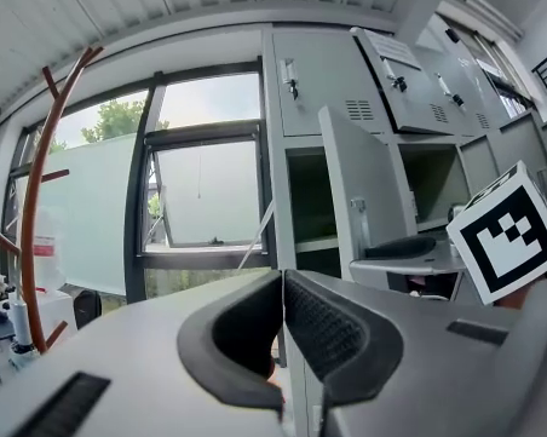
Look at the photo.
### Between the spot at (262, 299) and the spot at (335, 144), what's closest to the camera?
The spot at (262, 299).

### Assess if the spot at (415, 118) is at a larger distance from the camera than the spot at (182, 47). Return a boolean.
False

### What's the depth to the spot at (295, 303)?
10 centimeters.

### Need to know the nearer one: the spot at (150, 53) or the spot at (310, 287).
The spot at (310, 287).

